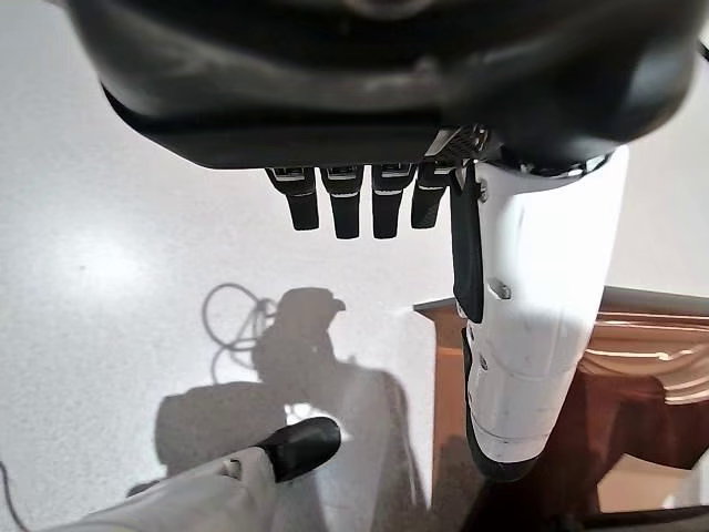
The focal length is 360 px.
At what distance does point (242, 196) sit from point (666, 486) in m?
0.833

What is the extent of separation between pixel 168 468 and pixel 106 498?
0.073m

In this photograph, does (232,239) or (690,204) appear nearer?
(232,239)

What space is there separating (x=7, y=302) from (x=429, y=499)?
656 mm

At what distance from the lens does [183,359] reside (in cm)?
51.4

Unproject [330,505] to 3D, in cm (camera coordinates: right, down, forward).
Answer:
(-4.5, 33.9, 49.7)

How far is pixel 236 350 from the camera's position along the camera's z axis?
0.535 meters

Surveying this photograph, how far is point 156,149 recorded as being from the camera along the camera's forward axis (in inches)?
24.05

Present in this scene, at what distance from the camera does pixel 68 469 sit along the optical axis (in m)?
0.443

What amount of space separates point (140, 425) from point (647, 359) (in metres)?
0.696

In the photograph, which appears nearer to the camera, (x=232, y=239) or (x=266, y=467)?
(x=266, y=467)

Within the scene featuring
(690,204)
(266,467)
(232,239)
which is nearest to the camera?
(266,467)

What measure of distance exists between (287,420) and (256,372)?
82 mm

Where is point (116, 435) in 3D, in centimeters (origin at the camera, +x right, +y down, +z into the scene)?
(-32.1, 22.6, 46.6)

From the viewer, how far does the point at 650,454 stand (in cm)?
58.9

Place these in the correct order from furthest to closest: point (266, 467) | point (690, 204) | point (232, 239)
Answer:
1. point (690, 204)
2. point (232, 239)
3. point (266, 467)

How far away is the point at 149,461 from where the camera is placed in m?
0.464

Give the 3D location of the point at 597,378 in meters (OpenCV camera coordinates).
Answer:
(0.407, 0.204, 0.623)

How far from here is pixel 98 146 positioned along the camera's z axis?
589 millimetres

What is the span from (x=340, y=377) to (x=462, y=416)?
21.0 centimetres

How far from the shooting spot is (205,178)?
615 millimetres

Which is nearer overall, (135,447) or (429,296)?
(135,447)

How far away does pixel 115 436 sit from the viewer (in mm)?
465
